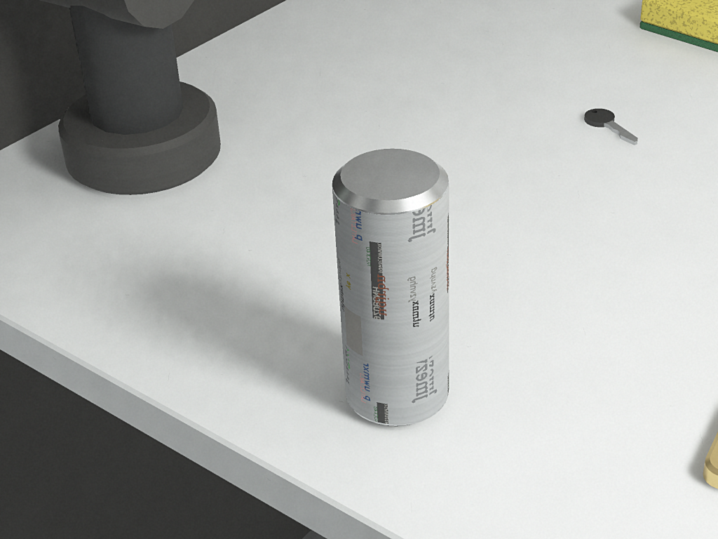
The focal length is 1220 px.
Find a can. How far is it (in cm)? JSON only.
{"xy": [393, 284], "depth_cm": 55.7}
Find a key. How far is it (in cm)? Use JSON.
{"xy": [608, 122], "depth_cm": 84.8}
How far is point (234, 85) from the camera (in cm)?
92.6
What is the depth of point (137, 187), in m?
0.796
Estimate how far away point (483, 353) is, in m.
0.657
